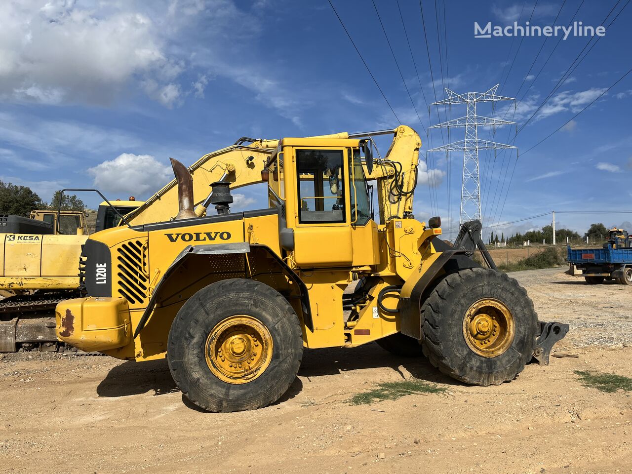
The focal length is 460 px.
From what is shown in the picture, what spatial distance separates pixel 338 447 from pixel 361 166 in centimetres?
340

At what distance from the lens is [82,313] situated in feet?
16.2

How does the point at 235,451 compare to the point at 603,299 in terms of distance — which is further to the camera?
the point at 603,299

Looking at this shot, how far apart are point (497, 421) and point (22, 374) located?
22.6ft

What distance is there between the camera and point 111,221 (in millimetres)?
10836

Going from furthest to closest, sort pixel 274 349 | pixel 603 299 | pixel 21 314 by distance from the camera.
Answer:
pixel 603 299 > pixel 21 314 > pixel 274 349

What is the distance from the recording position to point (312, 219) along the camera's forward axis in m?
5.69

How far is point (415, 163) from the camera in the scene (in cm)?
755

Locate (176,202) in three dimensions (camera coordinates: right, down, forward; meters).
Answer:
(-2.69, -0.67, 8.88)

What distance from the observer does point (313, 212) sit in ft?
18.7

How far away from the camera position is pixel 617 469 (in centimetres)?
352

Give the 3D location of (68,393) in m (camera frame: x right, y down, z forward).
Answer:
(-3.23, 2.05, 6.05)

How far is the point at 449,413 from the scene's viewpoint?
15.6 ft

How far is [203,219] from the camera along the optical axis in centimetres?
567

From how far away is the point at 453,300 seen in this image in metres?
5.68

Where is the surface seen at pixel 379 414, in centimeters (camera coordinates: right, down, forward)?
(66, 183, 479)

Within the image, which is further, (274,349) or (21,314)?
(21,314)

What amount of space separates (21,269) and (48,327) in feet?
4.71

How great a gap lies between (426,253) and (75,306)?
439 cm

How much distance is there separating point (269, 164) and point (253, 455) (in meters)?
4.02

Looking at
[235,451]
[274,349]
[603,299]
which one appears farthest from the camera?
[603,299]

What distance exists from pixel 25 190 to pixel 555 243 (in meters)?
61.7

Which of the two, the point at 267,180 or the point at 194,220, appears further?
the point at 267,180
